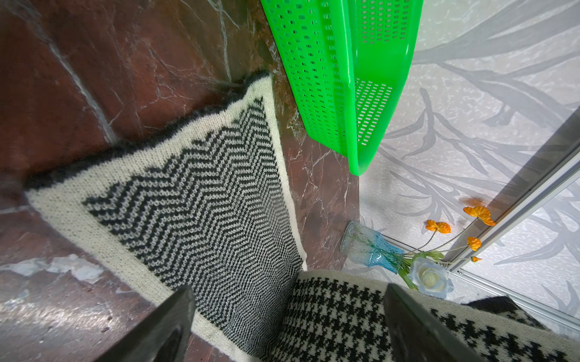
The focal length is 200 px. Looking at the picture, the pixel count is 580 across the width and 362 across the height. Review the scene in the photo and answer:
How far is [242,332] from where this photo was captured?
0.332 meters

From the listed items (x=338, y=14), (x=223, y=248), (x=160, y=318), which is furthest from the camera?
(x=223, y=248)

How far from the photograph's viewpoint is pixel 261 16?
19.7cm

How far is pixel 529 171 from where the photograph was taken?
431 millimetres

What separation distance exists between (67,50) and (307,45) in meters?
0.159

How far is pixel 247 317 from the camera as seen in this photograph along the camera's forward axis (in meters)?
0.332

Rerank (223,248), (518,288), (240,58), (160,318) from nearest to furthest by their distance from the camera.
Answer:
(160,318), (240,58), (223,248), (518,288)

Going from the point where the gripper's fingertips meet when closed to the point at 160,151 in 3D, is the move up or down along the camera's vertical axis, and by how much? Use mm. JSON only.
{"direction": "up", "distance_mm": 71}

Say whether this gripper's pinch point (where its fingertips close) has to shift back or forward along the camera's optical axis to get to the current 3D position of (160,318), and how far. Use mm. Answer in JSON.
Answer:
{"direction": "back", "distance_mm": 22}

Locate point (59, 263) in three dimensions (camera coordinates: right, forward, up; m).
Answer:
(-0.144, 0.127, -0.049)

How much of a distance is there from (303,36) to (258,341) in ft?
1.471

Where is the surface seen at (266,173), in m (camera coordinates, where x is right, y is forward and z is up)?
(-0.029, 0.268, 0.008)

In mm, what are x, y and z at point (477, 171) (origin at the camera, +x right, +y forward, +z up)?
(461, 494, 21)

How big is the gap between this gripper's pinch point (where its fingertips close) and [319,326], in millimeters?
267

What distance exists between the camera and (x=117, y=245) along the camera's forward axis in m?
0.149

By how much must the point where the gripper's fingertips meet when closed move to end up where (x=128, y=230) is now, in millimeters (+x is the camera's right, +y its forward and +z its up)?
(-120, 57, 15)

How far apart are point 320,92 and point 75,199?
21.1 centimetres

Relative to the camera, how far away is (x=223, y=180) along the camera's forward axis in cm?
21.1

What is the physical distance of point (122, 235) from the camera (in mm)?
150

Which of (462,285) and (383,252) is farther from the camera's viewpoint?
(462,285)

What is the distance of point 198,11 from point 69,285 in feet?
0.658

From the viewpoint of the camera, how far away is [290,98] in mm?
270

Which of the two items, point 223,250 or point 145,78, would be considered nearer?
point 145,78

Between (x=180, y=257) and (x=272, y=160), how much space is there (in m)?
0.147

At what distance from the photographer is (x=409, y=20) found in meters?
0.317

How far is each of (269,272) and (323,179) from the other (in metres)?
0.210

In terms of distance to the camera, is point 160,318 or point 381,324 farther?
point 381,324
